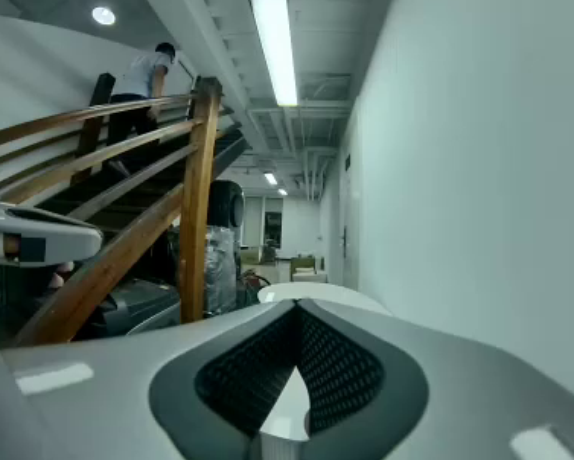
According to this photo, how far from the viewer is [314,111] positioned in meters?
2.054

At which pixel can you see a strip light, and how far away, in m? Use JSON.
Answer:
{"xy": [273, 40], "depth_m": 1.056}

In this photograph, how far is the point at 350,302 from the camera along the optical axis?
1.087m

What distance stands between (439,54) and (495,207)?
17.97 inches

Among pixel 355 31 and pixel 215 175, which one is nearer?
pixel 355 31

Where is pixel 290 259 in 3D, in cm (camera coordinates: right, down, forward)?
(6.5, 66.3, 518.3)

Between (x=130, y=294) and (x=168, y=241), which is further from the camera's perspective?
(x=168, y=241)

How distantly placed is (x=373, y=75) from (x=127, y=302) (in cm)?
178.2

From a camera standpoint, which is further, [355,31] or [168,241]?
[168,241]

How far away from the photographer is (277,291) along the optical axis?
126.8 cm

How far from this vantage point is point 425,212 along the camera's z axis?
2.116ft

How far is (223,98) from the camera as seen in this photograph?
189.9cm

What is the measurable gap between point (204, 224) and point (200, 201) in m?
0.181

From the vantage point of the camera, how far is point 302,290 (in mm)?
1305

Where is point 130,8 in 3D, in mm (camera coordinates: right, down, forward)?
(-2491, -3253, 2191)

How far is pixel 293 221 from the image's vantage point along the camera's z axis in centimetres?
492.0

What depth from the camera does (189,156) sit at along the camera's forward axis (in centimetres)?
158.3

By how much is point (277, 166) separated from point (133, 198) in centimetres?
265.4
